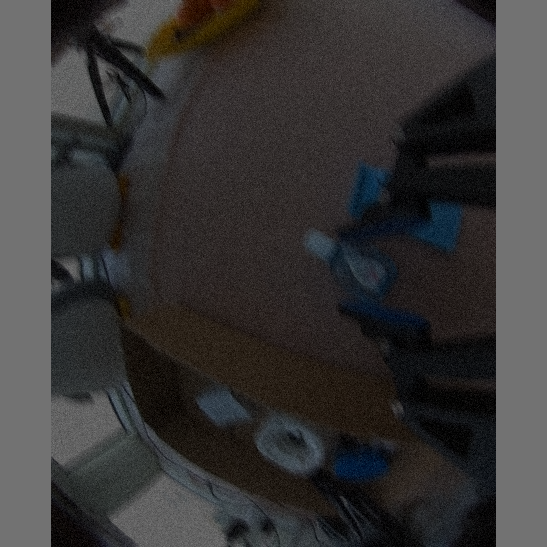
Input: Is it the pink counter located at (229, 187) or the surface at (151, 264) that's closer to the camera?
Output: The pink counter located at (229, 187) is nearer.
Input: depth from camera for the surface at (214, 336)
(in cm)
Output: 14.2 cm or so.
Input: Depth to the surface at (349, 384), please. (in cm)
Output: The surface at (349, 384) sits about 11.9 cm away.
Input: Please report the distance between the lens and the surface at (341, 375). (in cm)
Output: Roughly 12.9 cm.
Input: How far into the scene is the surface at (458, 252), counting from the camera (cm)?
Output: Around 11.0 cm.
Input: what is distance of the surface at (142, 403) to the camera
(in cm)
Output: Roughly 15.4 cm.
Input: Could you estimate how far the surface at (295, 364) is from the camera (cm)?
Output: Maybe 13.3 cm.
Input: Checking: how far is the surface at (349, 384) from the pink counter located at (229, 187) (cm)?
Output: 16.8 cm or so.
